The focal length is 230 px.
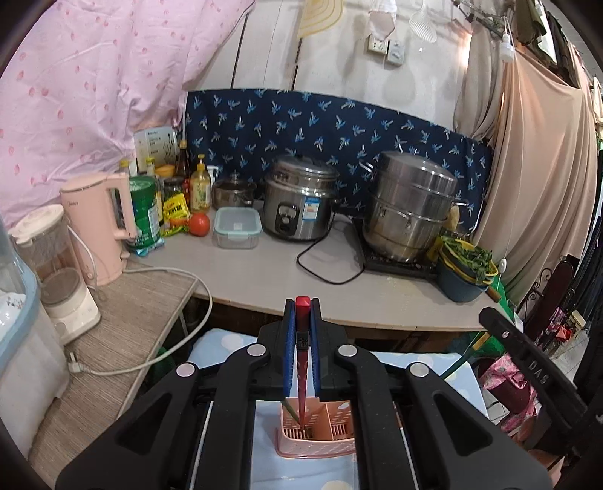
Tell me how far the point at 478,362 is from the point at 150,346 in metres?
1.245

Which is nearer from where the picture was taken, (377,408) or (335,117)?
(377,408)

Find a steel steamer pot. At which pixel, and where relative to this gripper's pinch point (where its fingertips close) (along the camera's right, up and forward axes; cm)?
[411,207], offset (31.2, 13.9, 47.6)

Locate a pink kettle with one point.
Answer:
(100, 230)

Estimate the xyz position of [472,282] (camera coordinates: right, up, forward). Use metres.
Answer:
(0.519, -0.117, 0.560)

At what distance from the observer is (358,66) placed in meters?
0.796

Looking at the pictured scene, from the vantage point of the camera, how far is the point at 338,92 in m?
0.867

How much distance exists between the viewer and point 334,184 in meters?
0.761

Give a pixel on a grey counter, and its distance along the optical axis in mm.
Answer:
[264,275], 612 mm

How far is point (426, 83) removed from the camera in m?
0.795

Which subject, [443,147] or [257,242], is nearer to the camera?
[257,242]

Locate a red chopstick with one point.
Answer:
(302, 362)

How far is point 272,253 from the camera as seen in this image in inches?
28.00

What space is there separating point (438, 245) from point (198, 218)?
849 mm

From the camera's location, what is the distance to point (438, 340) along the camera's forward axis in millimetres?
739

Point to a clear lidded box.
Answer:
[237, 228]

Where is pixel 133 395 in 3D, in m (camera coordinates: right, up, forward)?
(-0.270, -0.243, 0.237)

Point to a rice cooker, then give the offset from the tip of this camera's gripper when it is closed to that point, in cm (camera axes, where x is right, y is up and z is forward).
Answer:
[298, 204], offset (-1.2, 15.9, 57.6)

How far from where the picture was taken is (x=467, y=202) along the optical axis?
0.827 meters

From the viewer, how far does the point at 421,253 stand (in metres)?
0.699

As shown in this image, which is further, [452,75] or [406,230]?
[452,75]

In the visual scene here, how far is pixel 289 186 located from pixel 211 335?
1.570 feet

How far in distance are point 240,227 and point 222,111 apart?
564 mm
